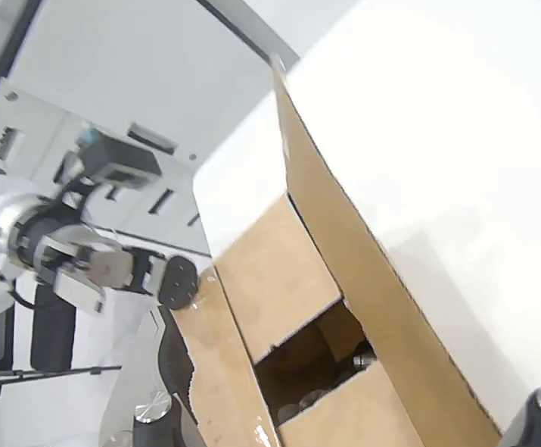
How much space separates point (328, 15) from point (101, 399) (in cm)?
202.5

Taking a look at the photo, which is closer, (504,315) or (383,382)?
(383,382)

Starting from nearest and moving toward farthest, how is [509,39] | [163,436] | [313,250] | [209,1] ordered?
[163,436] < [313,250] < [509,39] < [209,1]

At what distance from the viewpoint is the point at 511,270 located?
1.088 ft

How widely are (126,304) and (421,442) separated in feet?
6.570

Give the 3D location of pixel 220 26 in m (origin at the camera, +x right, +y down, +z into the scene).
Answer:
(-0.112, -0.430, 0.885)

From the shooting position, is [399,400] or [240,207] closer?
[399,400]

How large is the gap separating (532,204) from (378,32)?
1.146ft

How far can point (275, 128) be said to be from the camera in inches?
25.49

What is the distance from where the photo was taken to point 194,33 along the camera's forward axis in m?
0.882

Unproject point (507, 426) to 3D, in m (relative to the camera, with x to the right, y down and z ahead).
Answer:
(0.227, 0.201, 0.296)

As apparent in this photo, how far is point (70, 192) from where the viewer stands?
404mm

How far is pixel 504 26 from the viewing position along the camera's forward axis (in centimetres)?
40.5

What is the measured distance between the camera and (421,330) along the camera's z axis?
0.572 ft

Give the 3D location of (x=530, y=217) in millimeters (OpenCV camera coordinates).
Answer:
(265, -5, 331)

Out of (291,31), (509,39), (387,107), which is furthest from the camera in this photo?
(291,31)

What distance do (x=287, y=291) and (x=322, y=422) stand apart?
109mm

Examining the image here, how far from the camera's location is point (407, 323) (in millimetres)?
186

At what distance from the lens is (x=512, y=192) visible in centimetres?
35.0

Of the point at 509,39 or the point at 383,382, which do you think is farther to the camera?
the point at 509,39

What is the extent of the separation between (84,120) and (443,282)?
2.991 ft

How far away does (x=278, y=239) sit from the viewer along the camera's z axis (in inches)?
13.37

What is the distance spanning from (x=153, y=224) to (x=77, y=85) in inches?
20.16
